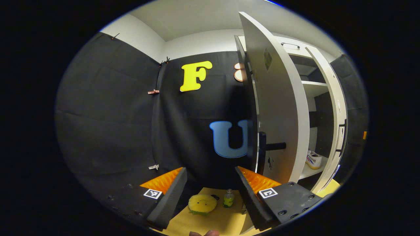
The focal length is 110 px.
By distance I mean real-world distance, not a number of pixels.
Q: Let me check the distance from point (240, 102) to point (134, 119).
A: 79.9 cm
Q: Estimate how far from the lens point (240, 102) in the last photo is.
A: 78.4 cm
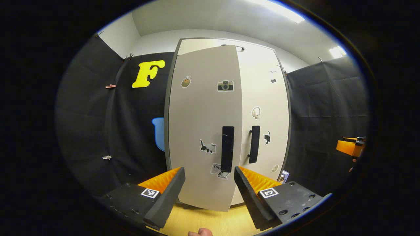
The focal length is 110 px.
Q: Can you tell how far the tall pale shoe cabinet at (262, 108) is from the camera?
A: 38.1 cm
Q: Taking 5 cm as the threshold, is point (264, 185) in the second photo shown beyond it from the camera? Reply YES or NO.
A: YES
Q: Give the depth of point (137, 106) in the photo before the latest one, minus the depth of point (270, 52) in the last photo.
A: 24.4 cm
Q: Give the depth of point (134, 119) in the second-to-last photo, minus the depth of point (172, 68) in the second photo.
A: 21.9 cm
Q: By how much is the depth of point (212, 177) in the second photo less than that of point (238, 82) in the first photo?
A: 47.5 cm
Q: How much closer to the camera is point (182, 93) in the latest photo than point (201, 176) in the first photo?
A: 41.5 cm
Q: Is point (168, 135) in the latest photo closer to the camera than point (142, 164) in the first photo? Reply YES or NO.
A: YES
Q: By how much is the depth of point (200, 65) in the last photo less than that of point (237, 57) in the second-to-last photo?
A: 44.7 cm
